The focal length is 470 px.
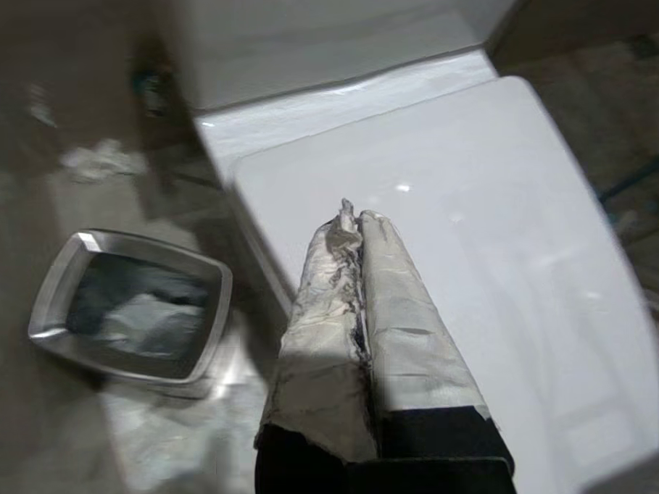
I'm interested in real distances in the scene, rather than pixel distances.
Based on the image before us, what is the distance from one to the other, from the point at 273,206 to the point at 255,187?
29 mm

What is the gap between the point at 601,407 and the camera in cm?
47.7

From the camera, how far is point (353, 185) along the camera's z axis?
0.540 meters

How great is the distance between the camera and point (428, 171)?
0.561m

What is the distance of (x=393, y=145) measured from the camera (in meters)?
0.569

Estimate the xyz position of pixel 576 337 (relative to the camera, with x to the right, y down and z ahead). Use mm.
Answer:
(263, 96, 509)

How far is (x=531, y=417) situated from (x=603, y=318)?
0.135 m

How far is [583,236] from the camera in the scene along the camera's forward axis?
52.0 cm

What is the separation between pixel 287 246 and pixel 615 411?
368mm

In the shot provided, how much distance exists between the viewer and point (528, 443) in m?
0.448

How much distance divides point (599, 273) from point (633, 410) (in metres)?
0.141

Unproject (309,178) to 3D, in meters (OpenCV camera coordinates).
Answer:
(-0.023, -0.078, 0.538)

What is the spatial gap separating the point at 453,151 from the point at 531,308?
198 mm

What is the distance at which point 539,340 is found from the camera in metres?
0.515

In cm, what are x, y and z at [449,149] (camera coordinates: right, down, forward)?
(13.9, -11.4, 55.8)

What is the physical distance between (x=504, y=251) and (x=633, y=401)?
0.193 meters

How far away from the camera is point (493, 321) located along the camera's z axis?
1.724ft

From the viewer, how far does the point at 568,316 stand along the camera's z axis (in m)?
0.517
